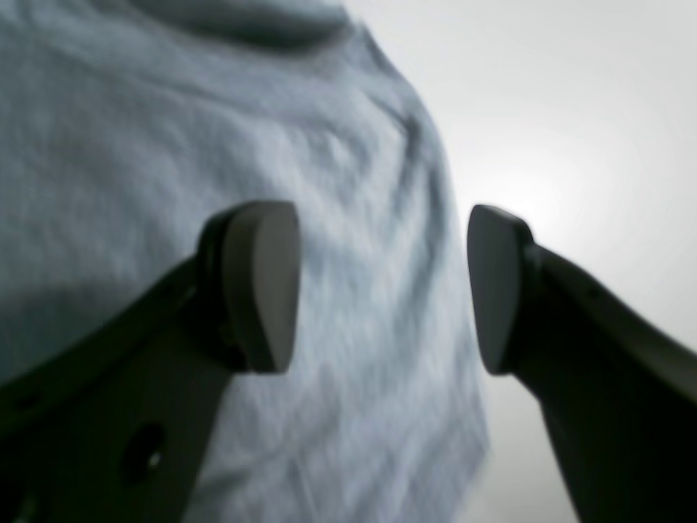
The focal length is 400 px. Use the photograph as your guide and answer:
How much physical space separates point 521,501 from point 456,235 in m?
0.156

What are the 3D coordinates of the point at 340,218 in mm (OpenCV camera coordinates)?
(-3, -22, 200)

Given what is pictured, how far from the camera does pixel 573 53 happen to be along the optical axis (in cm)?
25.6

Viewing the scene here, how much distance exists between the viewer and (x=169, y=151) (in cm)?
17.1

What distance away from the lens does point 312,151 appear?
0.193 metres

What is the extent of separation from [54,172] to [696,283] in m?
0.386

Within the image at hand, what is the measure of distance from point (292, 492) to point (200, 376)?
128 millimetres

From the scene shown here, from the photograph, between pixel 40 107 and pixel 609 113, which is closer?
pixel 40 107

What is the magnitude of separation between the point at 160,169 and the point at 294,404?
0.385 ft

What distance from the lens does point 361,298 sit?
0.659 ft

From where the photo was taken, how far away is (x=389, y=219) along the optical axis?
0.684 feet

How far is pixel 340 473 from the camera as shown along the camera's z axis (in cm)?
19.1

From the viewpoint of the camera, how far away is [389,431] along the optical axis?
0.653 feet

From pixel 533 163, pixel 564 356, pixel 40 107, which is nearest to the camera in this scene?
pixel 564 356

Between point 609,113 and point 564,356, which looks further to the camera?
point 609,113

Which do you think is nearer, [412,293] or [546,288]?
[546,288]

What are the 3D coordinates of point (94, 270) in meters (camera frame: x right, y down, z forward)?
(-0.100, 0.004, 0.167)

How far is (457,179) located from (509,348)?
152 mm

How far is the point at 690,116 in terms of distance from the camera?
285 millimetres

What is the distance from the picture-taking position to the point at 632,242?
0.255 meters

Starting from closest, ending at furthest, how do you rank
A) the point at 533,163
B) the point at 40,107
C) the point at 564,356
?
the point at 564,356 → the point at 40,107 → the point at 533,163

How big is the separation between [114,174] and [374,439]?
0.540ft

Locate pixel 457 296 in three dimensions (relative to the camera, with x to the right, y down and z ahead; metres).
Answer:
(0.061, 0.019, 0.216)
